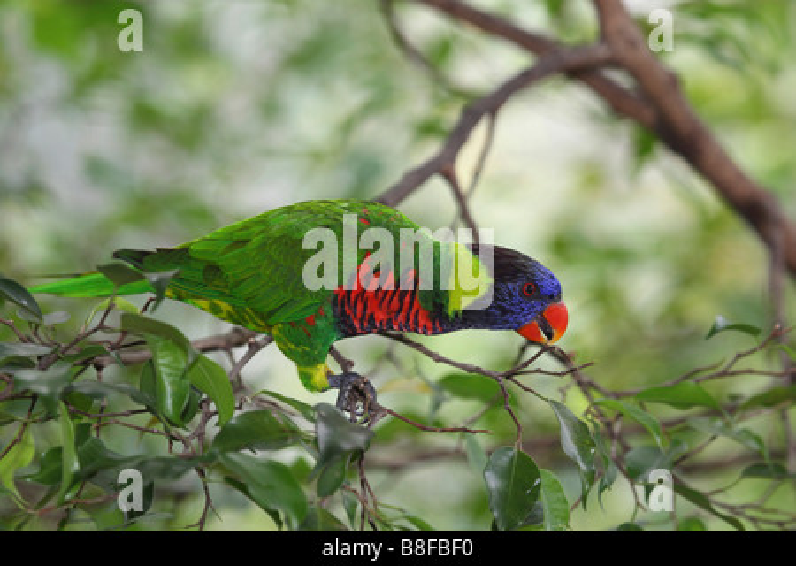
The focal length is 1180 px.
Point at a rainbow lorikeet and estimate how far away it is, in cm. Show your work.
Pixel: (345, 280)
Edges: (32, 290), (558, 290)
Size in the image = 558 − 32 = 526 px
Actual size ≈ 25.0 cm
Depth = focal length × actual size ÷ size in the image = 1180 × 25.0 ÷ 526 = 56.1 cm
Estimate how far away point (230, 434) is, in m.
0.496
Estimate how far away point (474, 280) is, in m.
0.558
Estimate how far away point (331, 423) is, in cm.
48.6
